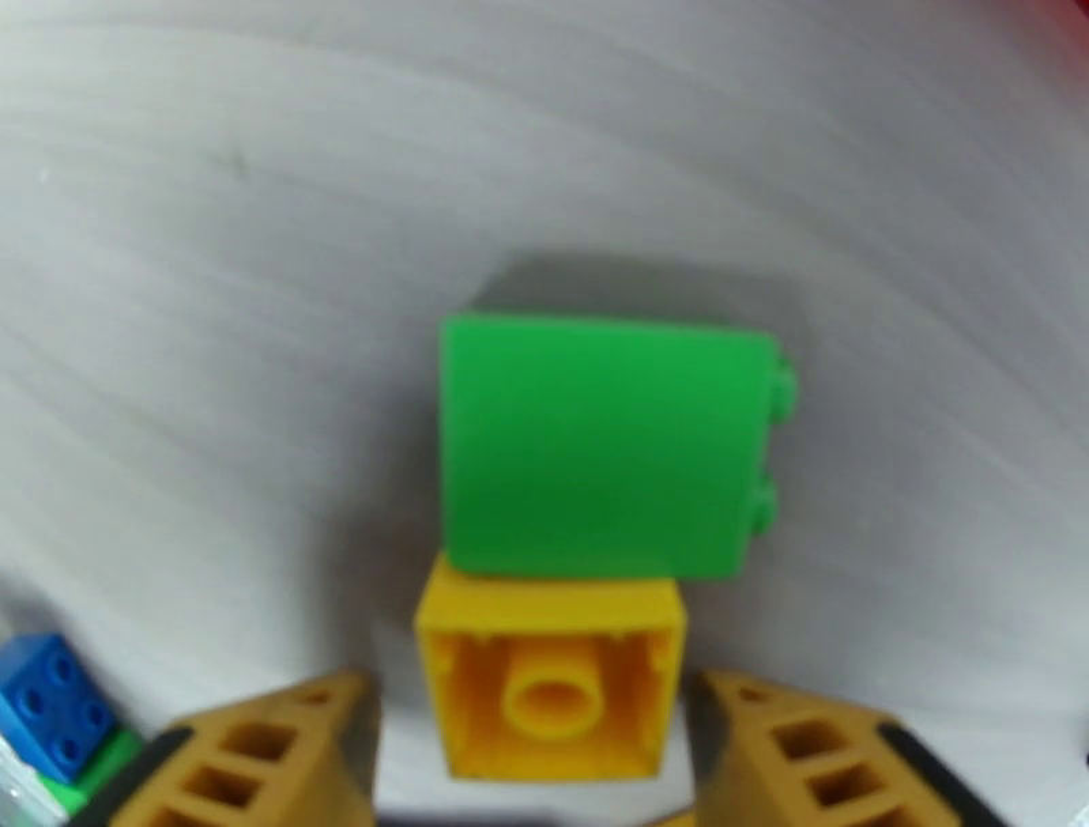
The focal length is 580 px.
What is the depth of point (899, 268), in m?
0.072
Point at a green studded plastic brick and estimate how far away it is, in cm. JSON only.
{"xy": [606, 444], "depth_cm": 6.4}
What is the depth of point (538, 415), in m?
0.063
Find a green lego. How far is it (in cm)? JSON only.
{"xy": [123, 744], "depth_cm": 10.2}
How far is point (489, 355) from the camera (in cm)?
6.2
